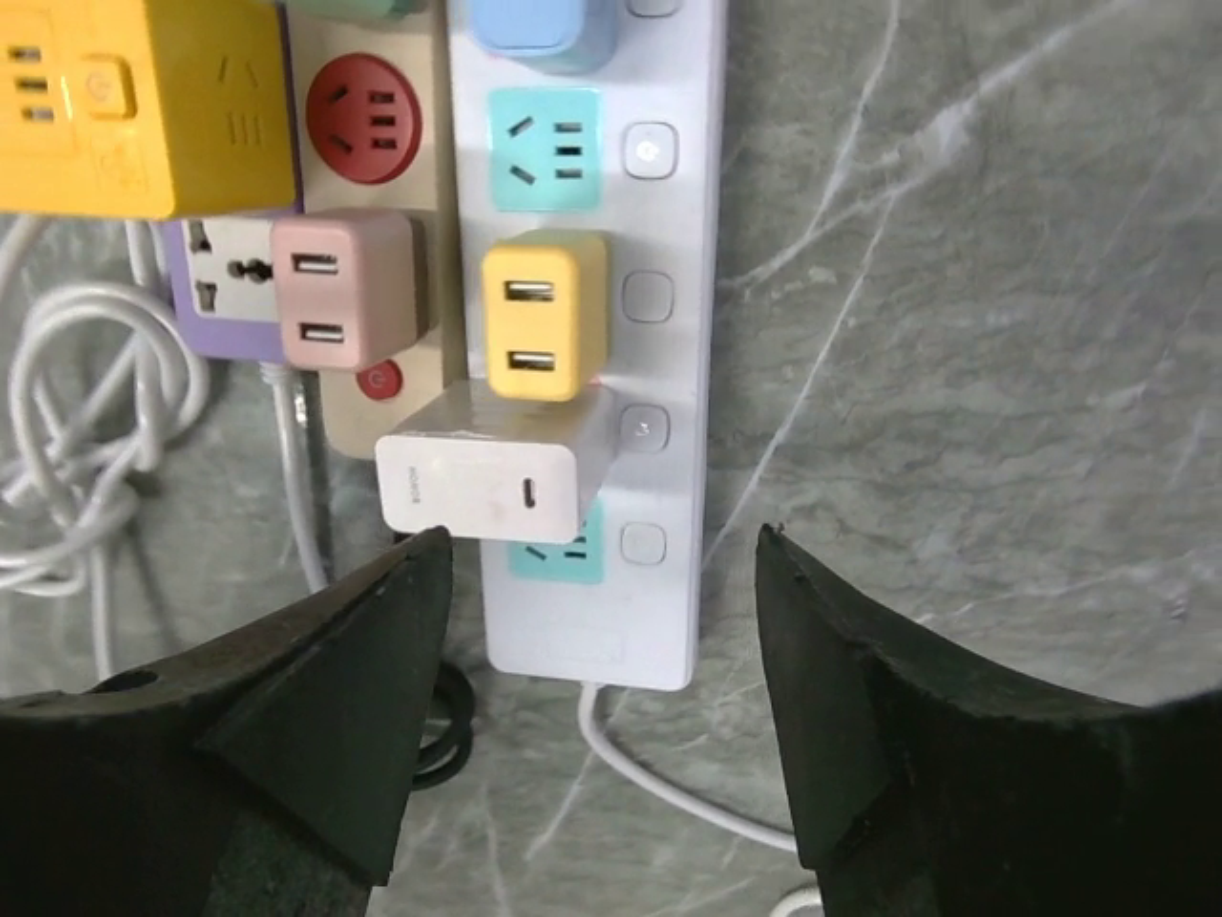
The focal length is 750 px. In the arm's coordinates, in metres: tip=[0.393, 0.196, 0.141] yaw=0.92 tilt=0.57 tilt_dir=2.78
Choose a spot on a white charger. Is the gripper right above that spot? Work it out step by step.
White charger: at (485, 467)
Where the gripper would land: (666, 413)
Gap right in the picture ≈ -0.040 m
Gap up in the picture ≈ 0.000 m
Picture right, in the arm's axes = (cos(yaw), sin(yaw)) = (cos(0.92), sin(0.92)) = (0.606, 0.796)
Picture up, in the arm's axes = (-sin(yaw), cos(yaw)) = (-0.796, 0.606)
Move = gap right × picture right + gap up × picture up = -0.040 × (0.606, 0.796) + 0.000 × (-0.796, 0.606) = (-0.024, -0.032) m
New position = tip + move = (0.393, 0.196) + (-0.024, -0.032) = (0.369, 0.164) m
Length of the move = √((-0.024)² + (-0.032)²) = 0.040 m
Lined up (within 0.02 m)? 0.040 ≥ 0.02, so no
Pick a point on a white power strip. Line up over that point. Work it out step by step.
White power strip: at (600, 610)
Where the gripper would land: (666, 413)
Gap right in the picture ≈ -0.023 m
Gap up in the picture ≈ -0.074 m
Picture right, in the arm's axes = (cos(yaw), sin(yaw)) = (cos(0.92), sin(0.92)) = (0.606, 0.796)
Picture up, in the arm's axes = (-sin(yaw), cos(yaw)) = (-0.796, 0.606)
Move = gap right × picture right + gap up × picture up = -0.023 × (0.606, 0.796) + (-0.074) × (-0.796, 0.606) = (0.045, -0.063) m
New position = tip + move = (0.393, 0.196) + (0.045, -0.063) = (0.438, 0.133) m
Length of the move = √(0.045² + (-0.063)²) = 0.077 m
Already lined up (within 0.02 m)? 0.077 ≥ 0.02, so no
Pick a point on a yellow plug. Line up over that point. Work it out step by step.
Yellow plug: at (545, 277)
Where the gripper would land: (666, 413)
Gap right in the picture ≈ -0.026 m
Gap up in the picture ≈ 0.047 m
Picture right, in the arm's axes = (cos(yaw), sin(yaw)) = (cos(0.92), sin(0.92)) = (0.606, 0.796)
Picture up, in the arm's axes = (-sin(yaw), cos(yaw)) = (-0.796, 0.606)
Move = gap right × picture right + gap up × picture up = -0.026 × (0.606, 0.796) + 0.047 × (-0.796, 0.606) = (-0.053, 0.008) m
New position = tip + move = (0.393, 0.196) + (-0.053, 0.008) = (0.340, 0.204) m
Length of the move = √((-0.053)² + 0.008²) = 0.054 m
Already lined up (within 0.02 m)? 0.054 ≥ 0.02, so no
